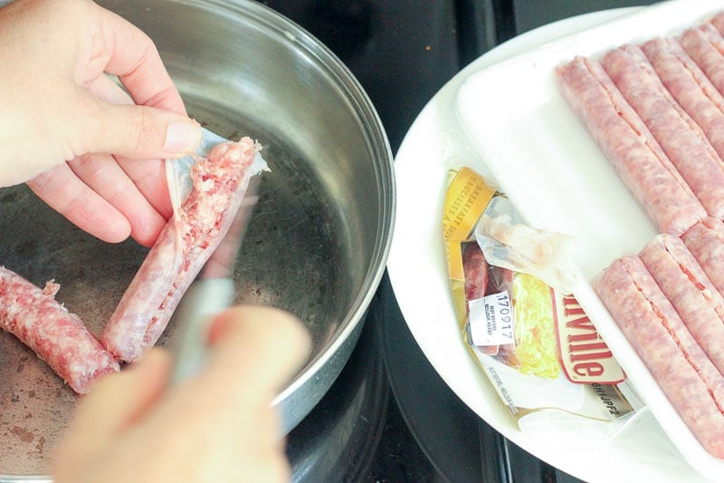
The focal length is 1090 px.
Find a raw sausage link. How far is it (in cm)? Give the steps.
Position in the image: (180, 250)
Edge pixels: (117, 355), (247, 138)
Size in pixels = sqrt((247 - 117)^2 + (355 - 138)^2) = 253 px
Physical size ≈ 11.0 cm
Distance = focal length * physical size / size in pixels = 1090 * 11.0 / 253 = 47.4 cm
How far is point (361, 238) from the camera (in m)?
0.501
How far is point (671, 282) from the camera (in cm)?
45.0
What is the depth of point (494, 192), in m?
0.492
